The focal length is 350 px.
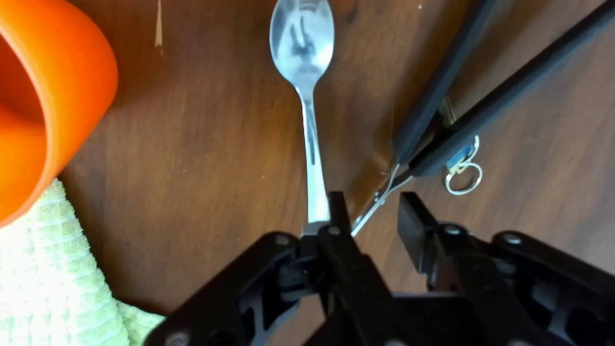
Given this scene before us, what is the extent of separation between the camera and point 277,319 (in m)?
0.12

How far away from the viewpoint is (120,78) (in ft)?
0.54

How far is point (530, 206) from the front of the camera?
23.7cm

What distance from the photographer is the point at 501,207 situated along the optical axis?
9.21 inches

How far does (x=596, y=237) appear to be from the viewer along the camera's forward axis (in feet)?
0.85

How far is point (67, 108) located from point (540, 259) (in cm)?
14.6

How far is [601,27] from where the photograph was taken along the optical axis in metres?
0.16

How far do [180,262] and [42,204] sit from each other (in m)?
0.08

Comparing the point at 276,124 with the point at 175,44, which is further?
the point at 276,124

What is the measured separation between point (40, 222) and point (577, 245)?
340 mm

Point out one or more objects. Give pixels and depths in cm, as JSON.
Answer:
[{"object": "cup", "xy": [84, 81], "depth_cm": 11.3}, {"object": "cloth", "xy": [48, 269], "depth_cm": 17.5}, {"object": "spoon", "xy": [312, 140], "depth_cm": 18.9}]

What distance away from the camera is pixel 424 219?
0.14 m

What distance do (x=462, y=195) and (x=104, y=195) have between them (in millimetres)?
209

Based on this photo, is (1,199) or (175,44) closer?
(1,199)

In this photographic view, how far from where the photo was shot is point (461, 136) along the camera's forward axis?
6.98 inches

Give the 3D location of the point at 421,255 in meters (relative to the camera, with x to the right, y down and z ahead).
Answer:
(0.044, 0.032, 0.139)

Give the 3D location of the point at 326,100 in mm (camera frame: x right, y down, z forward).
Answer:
(9, -39, 184)

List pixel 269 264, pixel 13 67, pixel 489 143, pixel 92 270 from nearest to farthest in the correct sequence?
pixel 269 264, pixel 13 67, pixel 92 270, pixel 489 143
